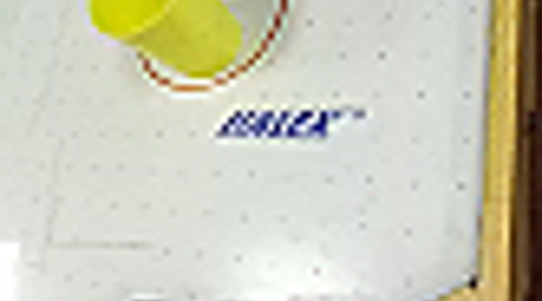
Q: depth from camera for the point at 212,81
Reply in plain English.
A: It's 402 millimeters away.
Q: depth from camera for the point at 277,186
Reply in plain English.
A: It's 353 millimeters away.
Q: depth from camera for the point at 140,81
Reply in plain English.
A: It's 434 millimeters away.
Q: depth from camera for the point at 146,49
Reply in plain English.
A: It's 359 millimeters away.
